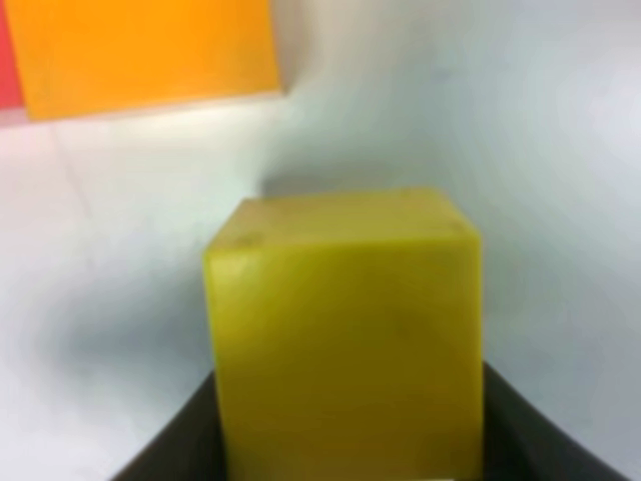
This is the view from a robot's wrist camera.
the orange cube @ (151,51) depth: 0.099 m.
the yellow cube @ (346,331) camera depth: 0.088 m.
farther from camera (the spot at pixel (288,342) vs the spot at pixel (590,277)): The spot at pixel (590,277).
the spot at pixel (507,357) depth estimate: 0.149 m.
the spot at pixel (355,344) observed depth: 0.089 m.
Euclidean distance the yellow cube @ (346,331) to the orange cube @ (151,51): 0.054 m.
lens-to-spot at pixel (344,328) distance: 0.088 m.
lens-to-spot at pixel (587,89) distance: 0.140 m.
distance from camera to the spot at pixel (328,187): 0.143 m.
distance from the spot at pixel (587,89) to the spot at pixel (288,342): 0.097 m.
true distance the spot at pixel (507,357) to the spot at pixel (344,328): 0.075 m.
